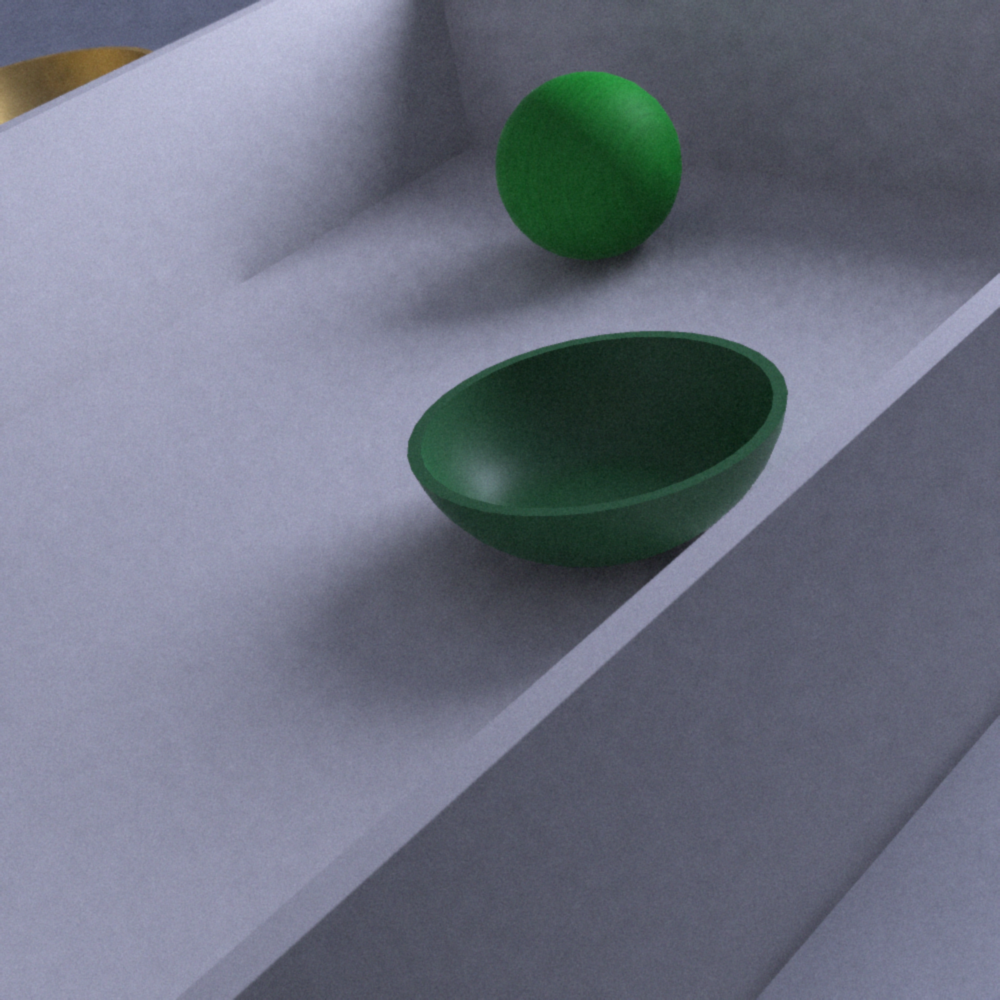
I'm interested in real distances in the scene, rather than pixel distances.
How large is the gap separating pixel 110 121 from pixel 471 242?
0.109 m

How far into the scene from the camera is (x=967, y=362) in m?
0.332

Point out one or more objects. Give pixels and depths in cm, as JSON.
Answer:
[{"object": "bowl", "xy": [601, 445], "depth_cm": 46.4}]

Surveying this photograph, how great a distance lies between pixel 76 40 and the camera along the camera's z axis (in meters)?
4.494

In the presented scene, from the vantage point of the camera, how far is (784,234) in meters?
0.564

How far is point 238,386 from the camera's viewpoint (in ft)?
1.786

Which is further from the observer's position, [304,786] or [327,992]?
[304,786]

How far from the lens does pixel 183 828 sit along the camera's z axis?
0.378m

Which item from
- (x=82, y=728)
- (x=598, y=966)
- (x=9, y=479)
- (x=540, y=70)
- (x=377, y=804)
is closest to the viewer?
(x=598, y=966)

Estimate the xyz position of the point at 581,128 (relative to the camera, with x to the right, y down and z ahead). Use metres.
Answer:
(0.021, -0.097, 0.541)

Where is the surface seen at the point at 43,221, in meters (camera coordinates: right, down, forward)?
(-0.121, -0.074, 0.549)

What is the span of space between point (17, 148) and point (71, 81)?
22.5 cm

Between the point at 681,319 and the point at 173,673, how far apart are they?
174mm

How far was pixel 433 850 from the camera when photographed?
0.248 m

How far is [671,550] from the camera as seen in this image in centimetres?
43.0

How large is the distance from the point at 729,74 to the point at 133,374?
0.627 ft

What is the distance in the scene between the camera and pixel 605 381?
1.533ft

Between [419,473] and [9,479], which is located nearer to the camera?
[419,473]
